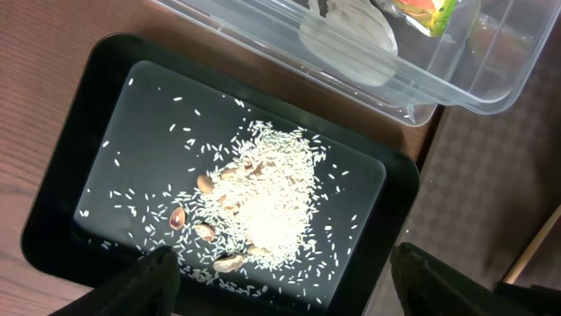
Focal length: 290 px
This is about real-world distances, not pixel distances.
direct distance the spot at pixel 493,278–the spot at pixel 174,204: 333 mm.
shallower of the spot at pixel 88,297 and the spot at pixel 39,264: The spot at pixel 88,297.
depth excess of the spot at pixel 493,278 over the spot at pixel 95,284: 70 mm.
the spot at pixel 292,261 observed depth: 269 mm.
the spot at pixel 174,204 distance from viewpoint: 252 mm.
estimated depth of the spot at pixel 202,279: 262 mm.
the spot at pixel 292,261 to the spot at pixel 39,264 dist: 203 mm.
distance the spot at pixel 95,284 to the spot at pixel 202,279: 85 mm.
